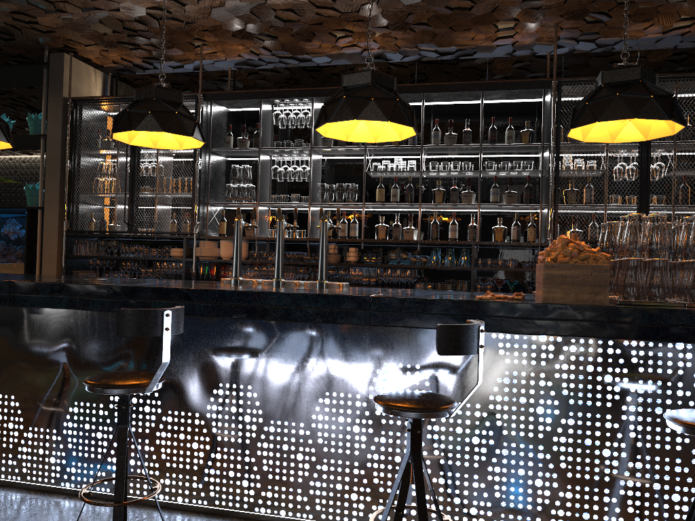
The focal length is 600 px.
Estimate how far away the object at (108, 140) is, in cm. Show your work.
Edges: (108, 130), (108, 150)
Real span ≈ 22.7 cm
Span in pixels = 150 - 130 = 20 px
Depth = focal length · real span / span in pixels = 600 · 22.7 / 20 = 681.0 cm
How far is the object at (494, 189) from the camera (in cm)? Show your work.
Edges: (495, 175), (495, 203)
Real span ≈ 27.8 cm
Span in pixels = 203 - 175 = 28 px
Depth = focal length · real span / span in pixels = 600 · 27.8 / 28 = 595.7 cm
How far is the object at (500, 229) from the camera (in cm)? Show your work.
Edges: (500, 216), (498, 241)
Real span ≈ 24.4 cm
Span in pixels = √((500 - 498)² + (241 - 216)²) = 25 px
Depth = focal length · real span / span in pixels = 600 · 24.4 / 25 = 585.6 cm
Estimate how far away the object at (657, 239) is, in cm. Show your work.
Edges: (659, 213), (658, 258)
Real span ≈ 20.7 cm
Span in pixels = √((659 - 658)² + (258 - 213)²) = 45 px
Depth = focal length · real span / span in pixels = 600 · 20.7 / 45 = 276.0 cm
